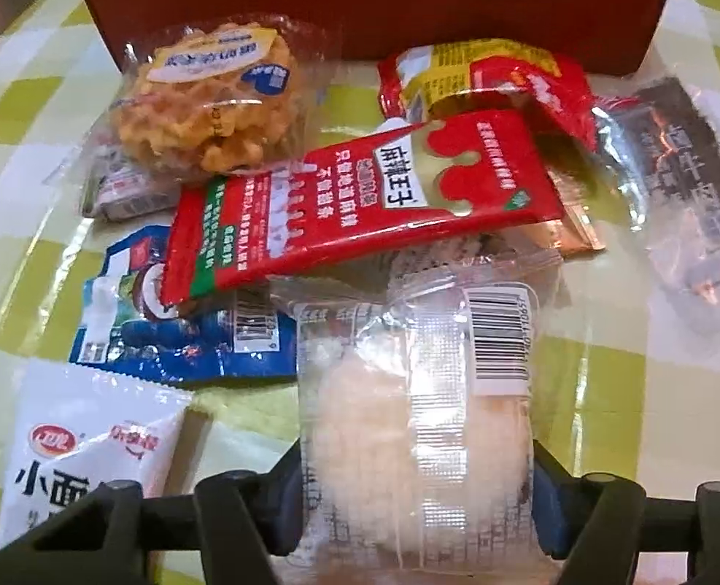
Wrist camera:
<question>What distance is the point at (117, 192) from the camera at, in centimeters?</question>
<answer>The point at (117, 192) sits about 21.8 centimetres away.</answer>
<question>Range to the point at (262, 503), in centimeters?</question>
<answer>9.5 centimetres from the camera.</answer>
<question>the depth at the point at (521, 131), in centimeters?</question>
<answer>The point at (521, 131) sits about 18.3 centimetres away.</answer>
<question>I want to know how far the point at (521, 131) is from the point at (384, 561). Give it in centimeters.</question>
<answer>Roughly 14.8 centimetres in a straight line.</answer>
